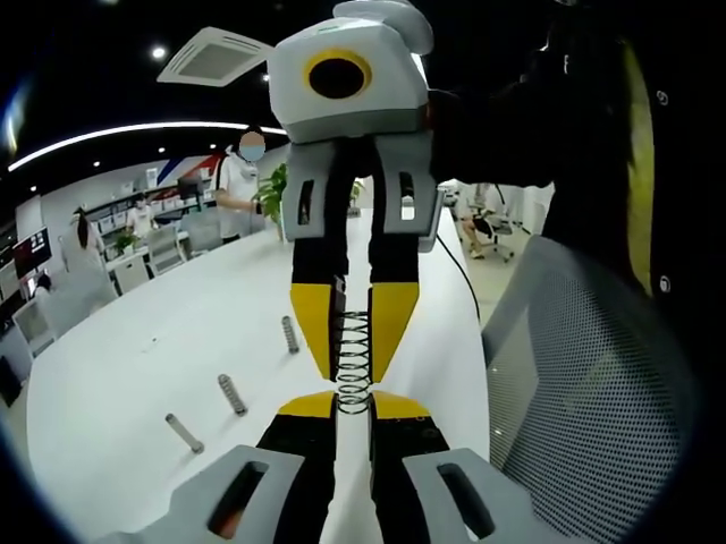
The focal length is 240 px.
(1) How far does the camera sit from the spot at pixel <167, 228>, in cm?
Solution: I'd say 222.4 cm.
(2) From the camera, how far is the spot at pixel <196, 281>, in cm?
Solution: I'd say 68.1 cm.
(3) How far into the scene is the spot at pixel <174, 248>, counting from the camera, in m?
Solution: Close to 2.349 m.
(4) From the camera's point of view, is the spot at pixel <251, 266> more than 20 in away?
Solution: Yes.
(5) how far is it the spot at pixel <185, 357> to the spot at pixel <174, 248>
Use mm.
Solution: Looks like 2901 mm.
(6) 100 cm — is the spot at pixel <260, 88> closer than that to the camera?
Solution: No.
